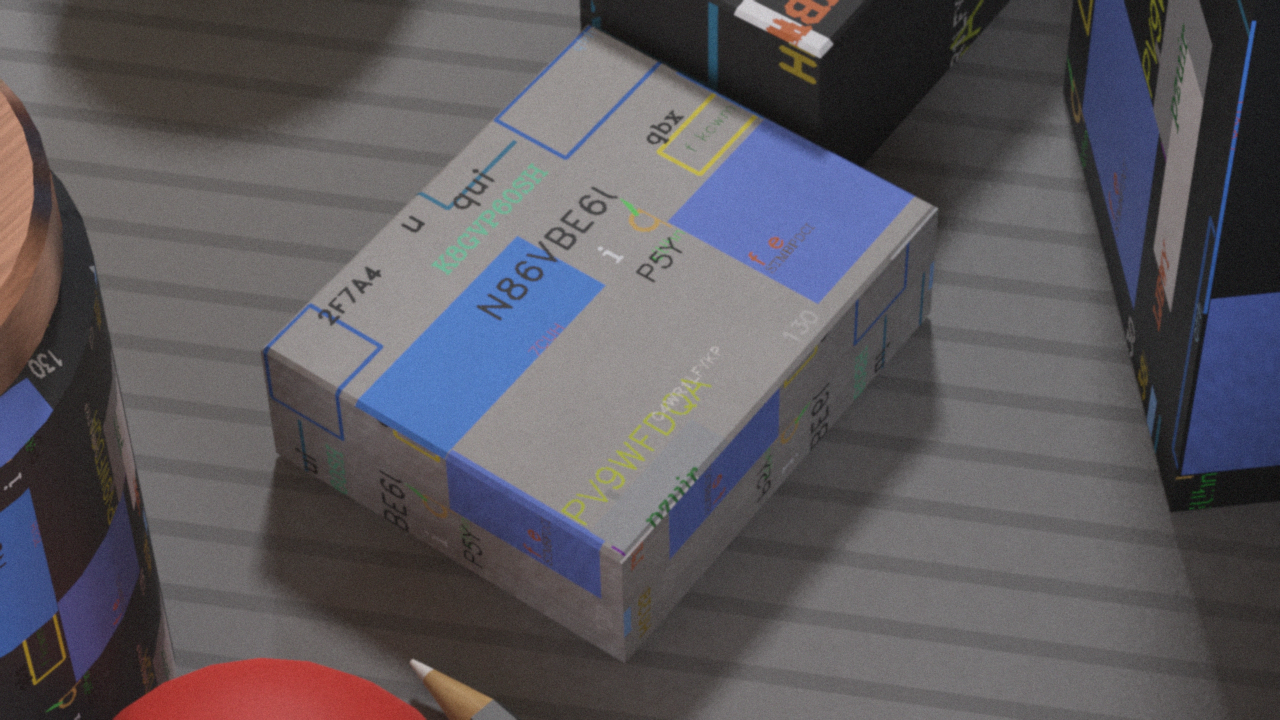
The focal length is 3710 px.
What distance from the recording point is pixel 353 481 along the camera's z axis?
0.58 meters

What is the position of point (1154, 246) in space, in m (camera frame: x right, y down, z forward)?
(0.079, -0.017, 0.571)

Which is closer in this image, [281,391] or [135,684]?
[135,684]

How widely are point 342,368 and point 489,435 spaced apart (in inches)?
1.03

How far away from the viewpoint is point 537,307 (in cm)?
57.2

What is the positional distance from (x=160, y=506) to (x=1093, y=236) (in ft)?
0.53

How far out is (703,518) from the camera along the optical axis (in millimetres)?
562

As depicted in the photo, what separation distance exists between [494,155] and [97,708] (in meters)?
0.12

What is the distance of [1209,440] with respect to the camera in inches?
22.28

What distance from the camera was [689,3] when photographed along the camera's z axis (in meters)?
0.60

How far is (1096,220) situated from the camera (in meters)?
0.62

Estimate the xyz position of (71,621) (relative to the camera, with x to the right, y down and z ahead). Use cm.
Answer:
(-7.6, 3.5, 49.9)

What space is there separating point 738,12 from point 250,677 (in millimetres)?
152

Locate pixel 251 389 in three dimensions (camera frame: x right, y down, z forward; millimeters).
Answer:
(-63, 5, 599)

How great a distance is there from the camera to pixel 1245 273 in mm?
535

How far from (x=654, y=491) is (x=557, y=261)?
0.05m

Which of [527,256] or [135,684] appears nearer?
[135,684]

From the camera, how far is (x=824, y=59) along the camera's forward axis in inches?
23.17

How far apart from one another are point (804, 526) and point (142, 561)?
0.11m

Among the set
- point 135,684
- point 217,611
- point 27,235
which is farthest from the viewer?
point 217,611

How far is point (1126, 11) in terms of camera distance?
0.57m

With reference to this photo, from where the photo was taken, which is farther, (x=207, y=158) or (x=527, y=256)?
(x=207, y=158)

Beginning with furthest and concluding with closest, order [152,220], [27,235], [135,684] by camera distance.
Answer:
[152,220]
[135,684]
[27,235]
